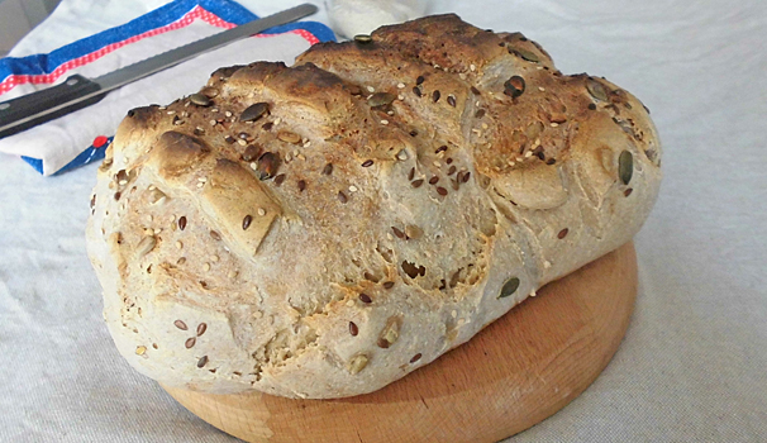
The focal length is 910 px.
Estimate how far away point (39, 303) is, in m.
0.55
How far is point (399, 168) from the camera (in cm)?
42.4
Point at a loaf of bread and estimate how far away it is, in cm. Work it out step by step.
Position in the image: (361, 208)
Opposite edges: (103, 279), (649, 127)
Size in the image = sqrt((649 - 103)^2 + (279 - 127)^2) = 567 px
Physical size: about 27.0 cm
Depth = focal length * physical size / size in the image = 910 * 27.0 / 567 = 43.3 cm
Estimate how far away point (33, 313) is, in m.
0.54
